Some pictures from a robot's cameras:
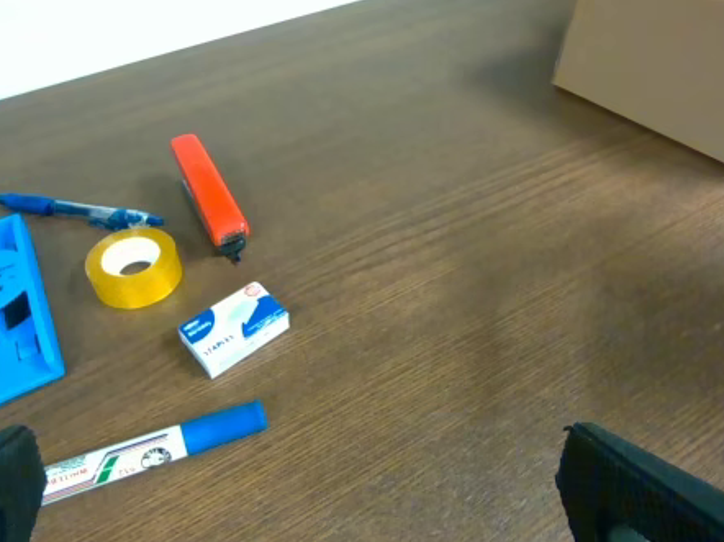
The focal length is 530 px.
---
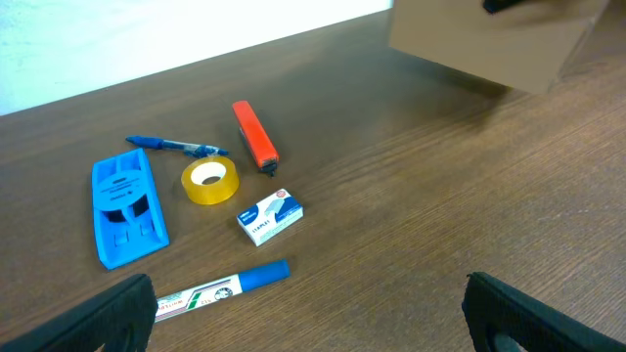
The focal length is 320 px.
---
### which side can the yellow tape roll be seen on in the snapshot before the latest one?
Left.

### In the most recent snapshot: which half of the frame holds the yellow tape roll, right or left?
Left.

